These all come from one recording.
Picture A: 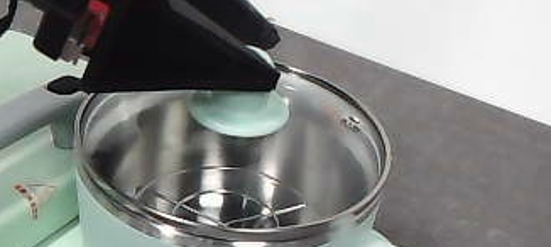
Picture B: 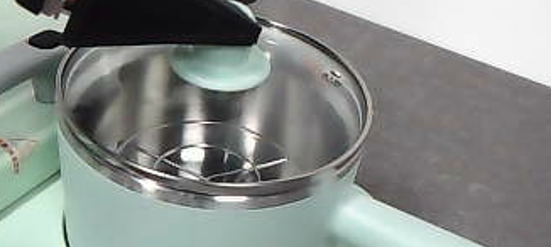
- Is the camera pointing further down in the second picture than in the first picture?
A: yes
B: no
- A: yes
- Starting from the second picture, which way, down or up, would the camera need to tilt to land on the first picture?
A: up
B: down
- A: up
